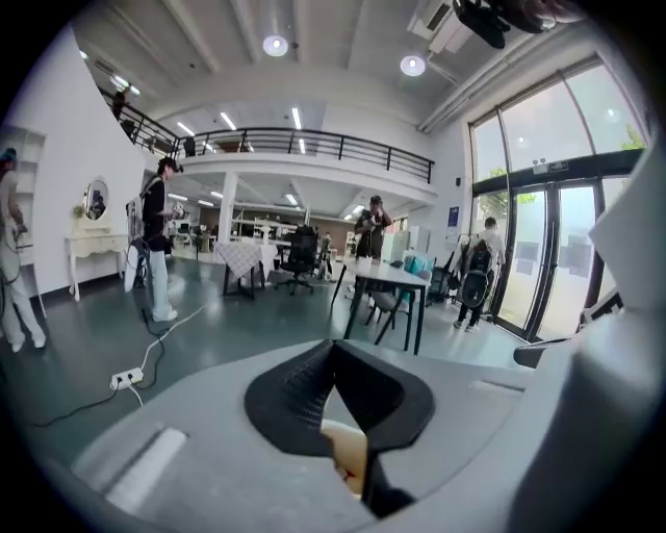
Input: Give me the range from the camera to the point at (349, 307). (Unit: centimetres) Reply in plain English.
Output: The point at (349, 307) appears at a camera distance of 225.6 centimetres.
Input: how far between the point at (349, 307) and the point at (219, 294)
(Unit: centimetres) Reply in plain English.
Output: Measured in 3D, the distance from the point at (349, 307) to the point at (219, 294) is 190.5 centimetres.
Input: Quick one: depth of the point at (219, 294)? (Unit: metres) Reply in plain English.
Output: Looking through the camera, the point at (219, 294) is about 1.952 metres away.
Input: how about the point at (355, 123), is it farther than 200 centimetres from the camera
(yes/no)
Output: Yes.
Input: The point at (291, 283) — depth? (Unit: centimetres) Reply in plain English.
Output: From the viewpoint of this photo, the point at (291, 283) is 291.8 centimetres away.
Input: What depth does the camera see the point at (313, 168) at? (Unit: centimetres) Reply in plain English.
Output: The point at (313, 168) has a depth from the camera of 331.0 centimetres.
